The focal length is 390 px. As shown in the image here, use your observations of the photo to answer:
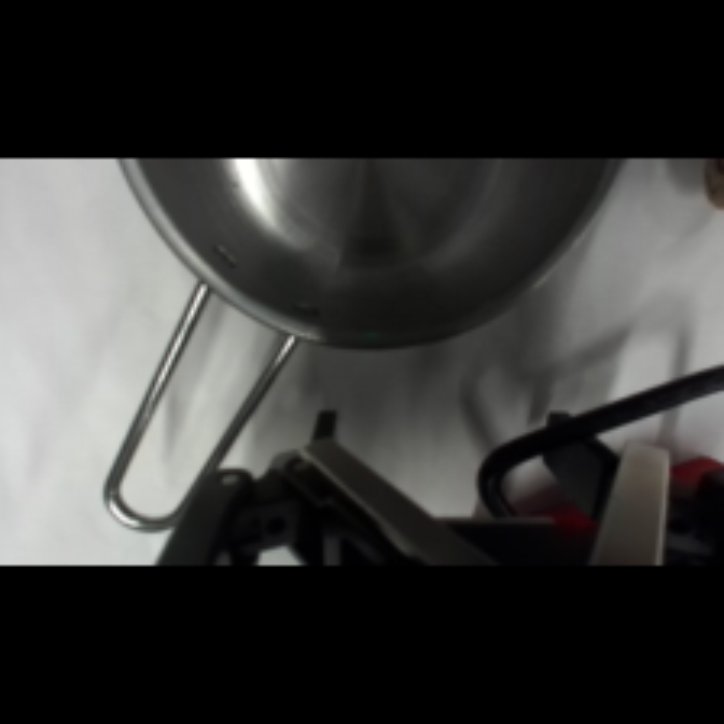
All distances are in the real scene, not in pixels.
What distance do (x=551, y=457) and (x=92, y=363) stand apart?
0.179 m

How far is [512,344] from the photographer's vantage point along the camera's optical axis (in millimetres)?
165

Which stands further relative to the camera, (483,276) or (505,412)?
(505,412)

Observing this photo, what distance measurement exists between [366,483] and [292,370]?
81 millimetres

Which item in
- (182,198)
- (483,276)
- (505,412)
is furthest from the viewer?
(505,412)

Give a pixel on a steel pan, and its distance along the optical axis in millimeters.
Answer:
[373, 244], 148 millimeters

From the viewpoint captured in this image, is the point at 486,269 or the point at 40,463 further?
the point at 40,463

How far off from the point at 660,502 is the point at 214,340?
149mm

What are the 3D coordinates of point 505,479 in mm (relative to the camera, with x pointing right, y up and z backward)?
(67, -53, -184)

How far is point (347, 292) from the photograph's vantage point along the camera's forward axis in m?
0.142

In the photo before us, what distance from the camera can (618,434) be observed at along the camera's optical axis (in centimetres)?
18.1

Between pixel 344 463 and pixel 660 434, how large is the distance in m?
0.165

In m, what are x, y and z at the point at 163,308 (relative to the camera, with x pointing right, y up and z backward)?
(-0.078, 0.023, -0.153)

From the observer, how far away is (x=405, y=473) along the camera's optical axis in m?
0.180

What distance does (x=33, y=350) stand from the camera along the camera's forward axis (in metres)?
0.155

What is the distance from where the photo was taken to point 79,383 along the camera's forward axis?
0.522 ft

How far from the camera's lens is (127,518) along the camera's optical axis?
12.6 cm

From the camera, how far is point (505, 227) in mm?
137
